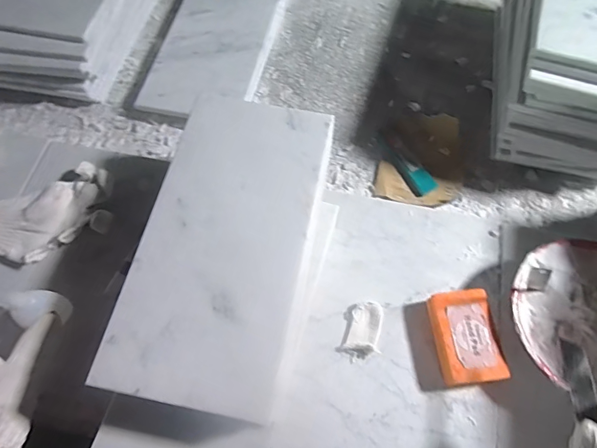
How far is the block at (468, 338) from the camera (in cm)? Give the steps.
Opposite edges: (456, 290), (478, 383)
Physical size across the line of sight: about 10.3 cm
Size in pixels = sqrt((478 - 456)^2 + (383 - 290)^2) = 96 px
Focal length: about 410 px
Depth = focal length * physical size / size in pixels = 410 * 10.3 / 96 = 44.0 cm
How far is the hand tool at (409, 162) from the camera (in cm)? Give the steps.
Opposite edges: (381, 135), (430, 192)
Physical size across the line of sight: about 10.2 cm
Size in pixels = sqrt((430 - 381)^2 + (192 - 135)^2) = 75 px
Depth = focal length * physical size / size in pixels = 410 * 10.2 / 75 = 55.8 cm
